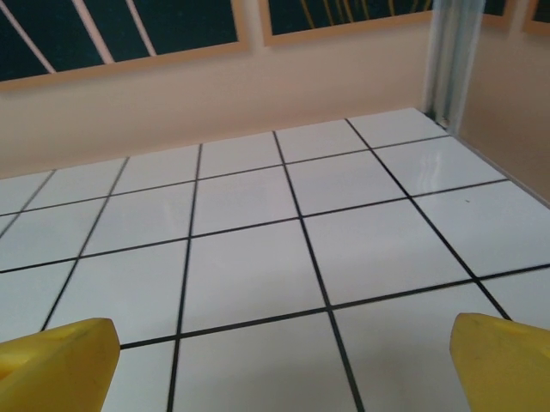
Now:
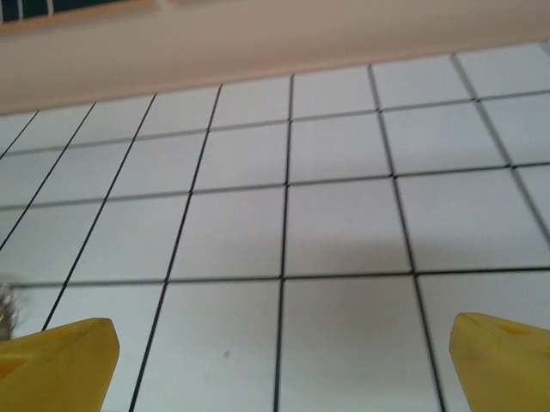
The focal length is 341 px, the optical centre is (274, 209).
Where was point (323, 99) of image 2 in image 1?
[148, 175]
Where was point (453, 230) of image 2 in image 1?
[231, 284]
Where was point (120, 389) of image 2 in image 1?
out of view
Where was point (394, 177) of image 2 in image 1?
[191, 238]
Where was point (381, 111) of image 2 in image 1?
[199, 180]
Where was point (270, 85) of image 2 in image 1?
[103, 166]
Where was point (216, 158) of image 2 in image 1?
[15, 239]
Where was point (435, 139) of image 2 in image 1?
[239, 200]
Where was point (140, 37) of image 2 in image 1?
out of view
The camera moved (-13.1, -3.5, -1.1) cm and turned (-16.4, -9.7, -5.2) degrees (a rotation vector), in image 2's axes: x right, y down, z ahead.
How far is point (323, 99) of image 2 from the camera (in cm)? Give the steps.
Same point in image 1: (148, 175)
Lens distortion: small
With the camera's turn undone = (148, 175) rotated by (16.4, 9.7, 5.2) degrees = (212, 65)
Parallax in x = 212 - 323 = -111 px
Pixels from centre = 212 - 274 = -62 px
Depth = (focal length * move right - pixels from centre * move ahead) / parallax = (341 * (-13.1) - (-62) * (-1.1)) / (-111) = (-4467.1 - 68.2) / (-111) = -4535.3 / (-111) = 40.9 cm
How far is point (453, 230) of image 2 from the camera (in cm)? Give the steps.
Same point in image 1: (231, 284)
Lens distortion: small
With the camera's turn undone = (231, 284) rotated by (16.4, 9.7, 5.2) degrees = (288, 183)
Parallax in x = 288 - 453 = -165 px
Pixels from centre = 288 - 274 = 14 px
Depth = (focal length * move right - pixels from centre * move ahead) / parallax = (341 * (-13.1) - 14 * (-1.1)) / (-165) = (-4467.1 - (-15.4)) / (-165) = -4451.7 / (-165) = 27.0 cm
